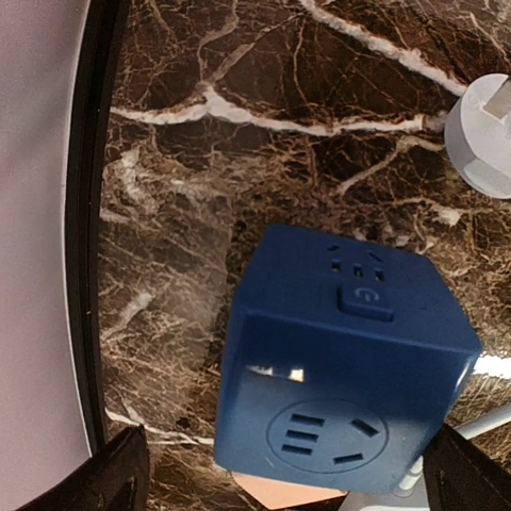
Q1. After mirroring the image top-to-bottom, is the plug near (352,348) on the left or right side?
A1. right

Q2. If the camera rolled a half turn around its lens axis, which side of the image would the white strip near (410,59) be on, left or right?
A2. left

